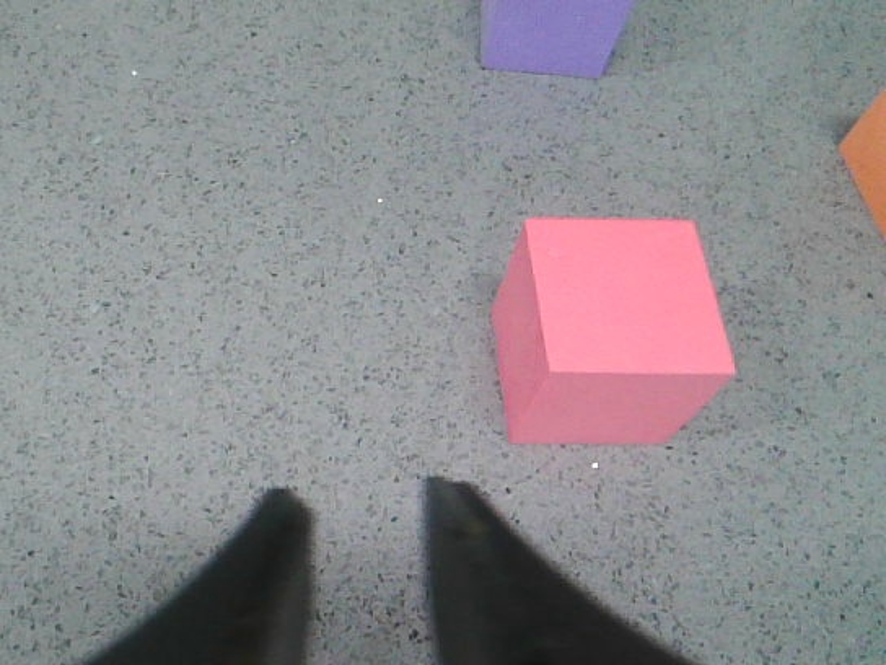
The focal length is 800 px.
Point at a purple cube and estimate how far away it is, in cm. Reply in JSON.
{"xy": [552, 33], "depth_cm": 37.7}
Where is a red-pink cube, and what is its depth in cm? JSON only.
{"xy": [609, 326], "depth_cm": 25.6}
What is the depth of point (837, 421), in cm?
31.4
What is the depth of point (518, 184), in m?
0.361
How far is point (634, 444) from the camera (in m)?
0.303
